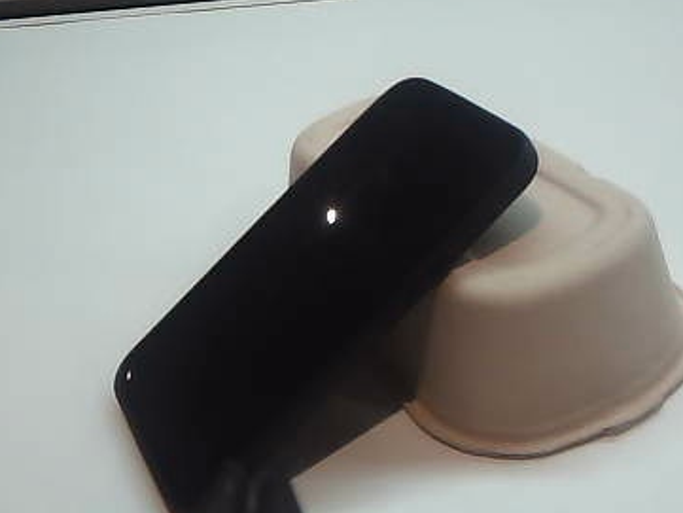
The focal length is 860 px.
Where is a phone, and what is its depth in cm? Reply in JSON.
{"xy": [422, 173], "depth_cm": 29.8}
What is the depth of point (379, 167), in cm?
31.0
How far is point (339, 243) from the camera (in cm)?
29.5
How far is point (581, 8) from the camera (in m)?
0.565
